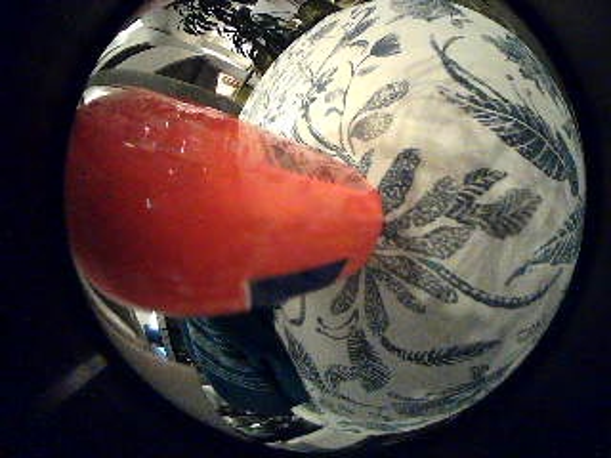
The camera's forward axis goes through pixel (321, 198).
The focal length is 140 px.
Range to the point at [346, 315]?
Approximately 6.7 cm.

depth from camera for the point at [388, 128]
Estimated at 7.3 cm.

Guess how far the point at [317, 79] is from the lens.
That's 13.6 cm.

